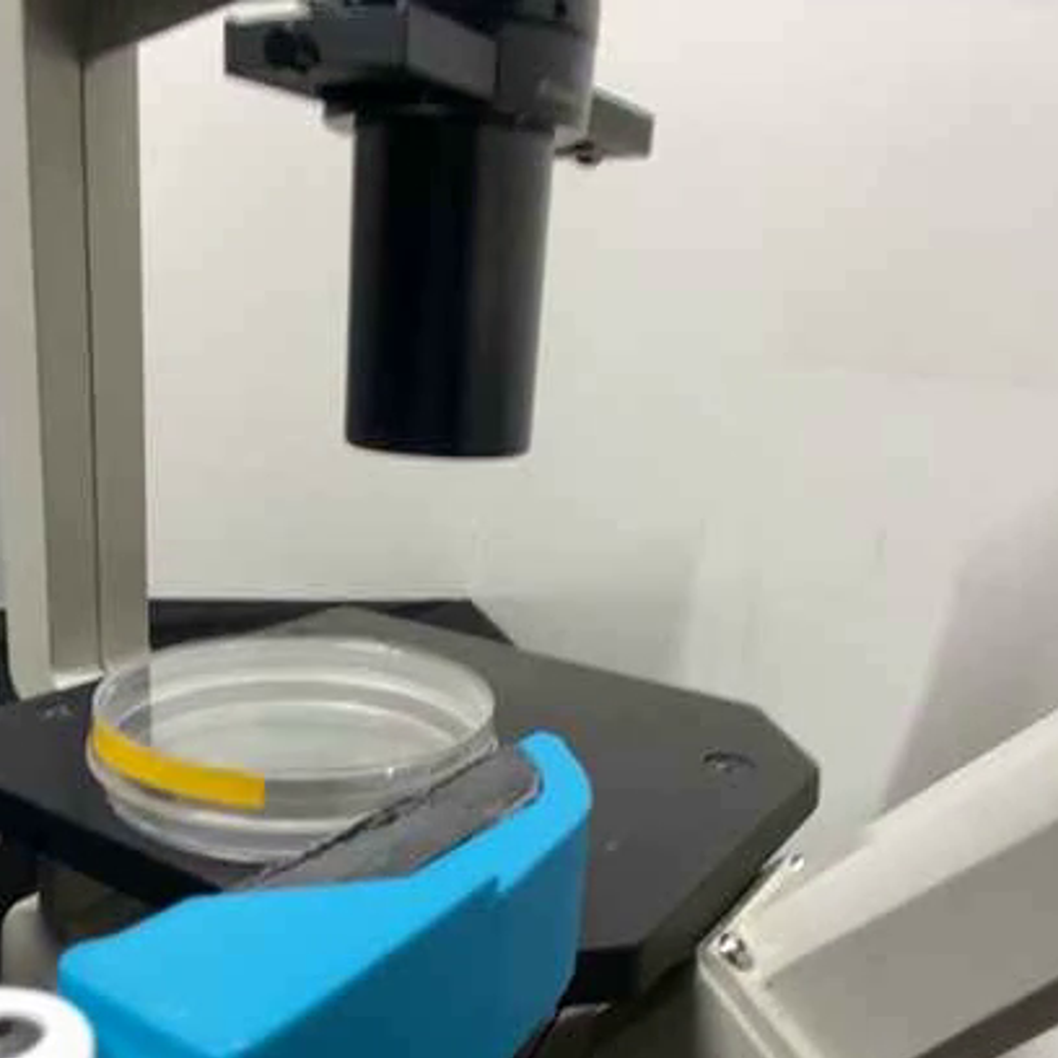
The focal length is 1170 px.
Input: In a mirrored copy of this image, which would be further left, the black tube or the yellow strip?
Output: the black tube
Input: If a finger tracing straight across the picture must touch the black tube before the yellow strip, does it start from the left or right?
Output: right
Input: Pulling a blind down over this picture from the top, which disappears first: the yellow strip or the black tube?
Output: the black tube
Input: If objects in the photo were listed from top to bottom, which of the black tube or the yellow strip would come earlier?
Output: the black tube
